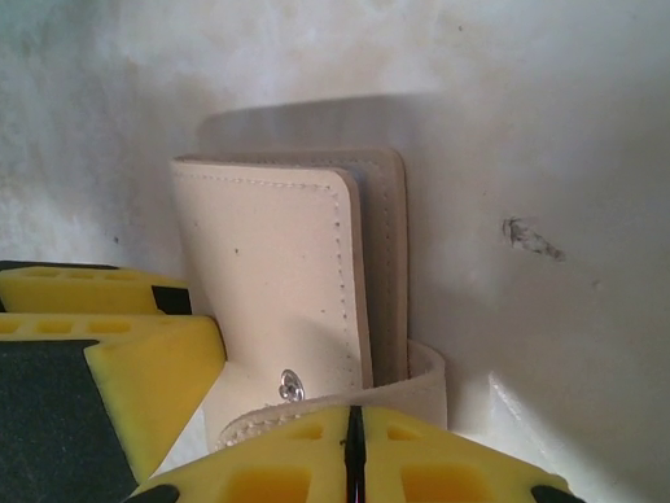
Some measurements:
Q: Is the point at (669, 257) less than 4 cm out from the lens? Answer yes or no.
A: No.
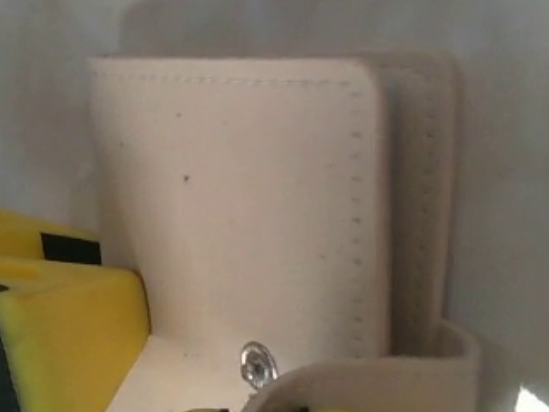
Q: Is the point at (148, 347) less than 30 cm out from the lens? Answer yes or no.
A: Yes.
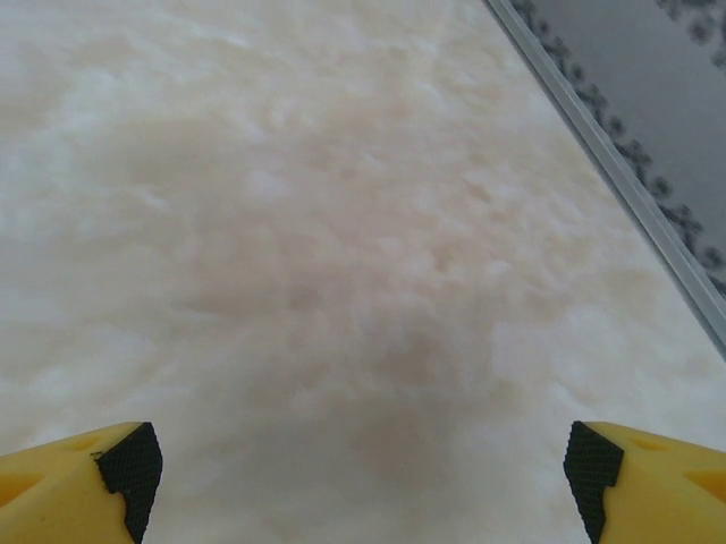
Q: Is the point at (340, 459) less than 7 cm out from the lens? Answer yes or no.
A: No.
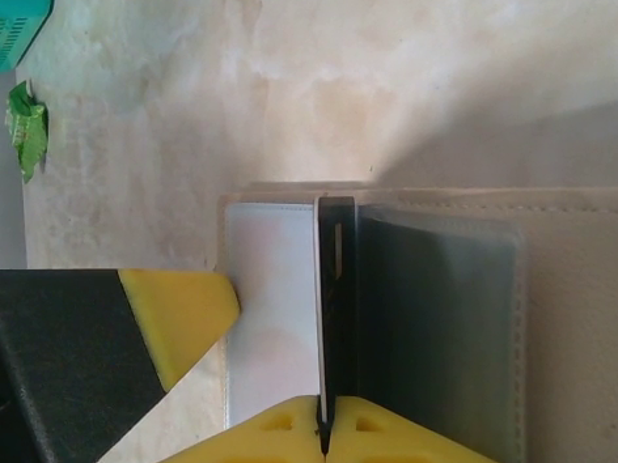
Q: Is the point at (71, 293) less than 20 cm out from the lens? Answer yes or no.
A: Yes.
